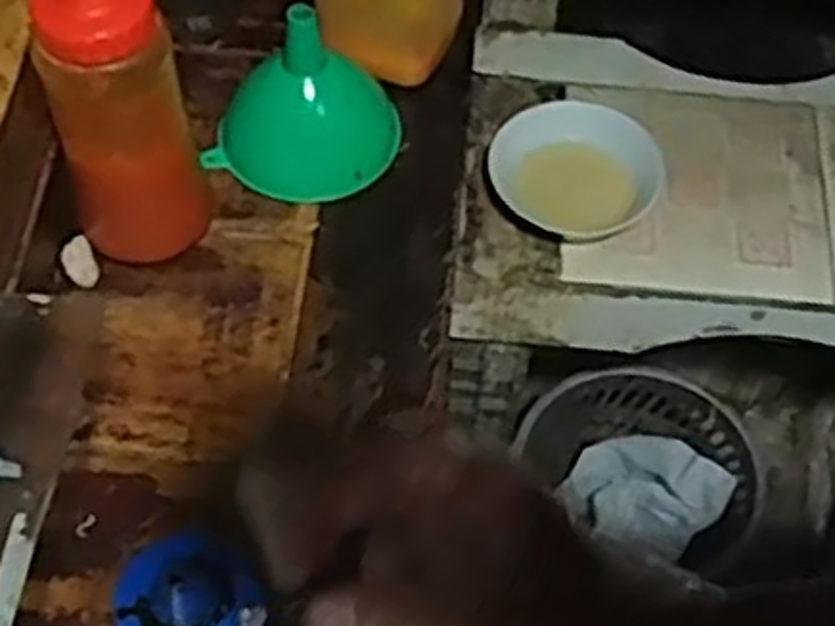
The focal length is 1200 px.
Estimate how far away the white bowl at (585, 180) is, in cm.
109.9
